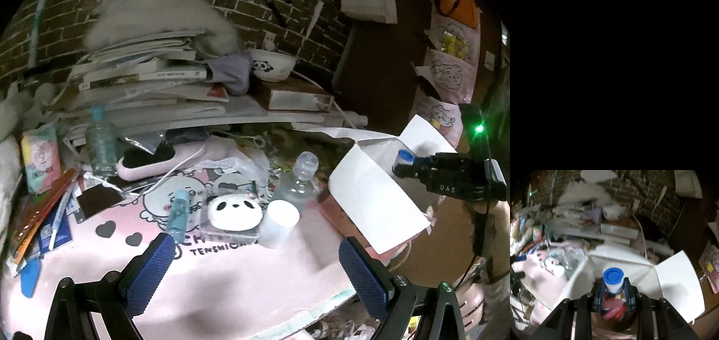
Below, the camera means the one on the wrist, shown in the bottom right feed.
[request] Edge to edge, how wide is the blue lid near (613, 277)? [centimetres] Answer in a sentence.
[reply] From the image, the width of the blue lid near (613, 277) is estimated at 2.9 cm.
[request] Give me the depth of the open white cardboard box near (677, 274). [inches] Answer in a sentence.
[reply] The distance from the camera to the open white cardboard box near (677, 274) is 4.2 in.
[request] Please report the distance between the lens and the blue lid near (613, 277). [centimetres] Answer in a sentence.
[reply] The estimated depth of the blue lid near (613, 277) from the camera is 11.6 cm.
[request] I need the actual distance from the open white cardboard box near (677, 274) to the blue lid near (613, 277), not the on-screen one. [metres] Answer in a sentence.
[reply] The real-world distance between the open white cardboard box near (677, 274) and the blue lid near (613, 277) is approximately 0.112 m.
